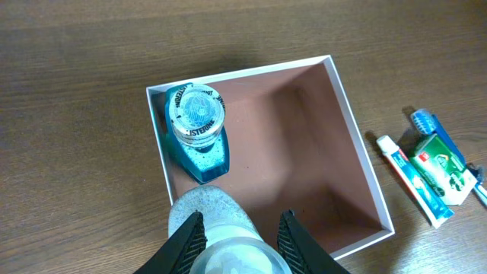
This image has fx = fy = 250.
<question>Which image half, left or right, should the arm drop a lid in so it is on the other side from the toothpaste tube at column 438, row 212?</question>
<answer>Left</answer>
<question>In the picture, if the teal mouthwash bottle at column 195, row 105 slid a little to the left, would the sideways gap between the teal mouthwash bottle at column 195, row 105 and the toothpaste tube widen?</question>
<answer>Yes</answer>
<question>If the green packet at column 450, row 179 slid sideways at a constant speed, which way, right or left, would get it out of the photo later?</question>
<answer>Left</answer>
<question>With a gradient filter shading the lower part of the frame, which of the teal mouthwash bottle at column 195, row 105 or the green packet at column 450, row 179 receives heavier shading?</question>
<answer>The green packet</answer>
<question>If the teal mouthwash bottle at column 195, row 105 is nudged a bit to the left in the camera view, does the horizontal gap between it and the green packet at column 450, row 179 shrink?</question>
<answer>No</answer>
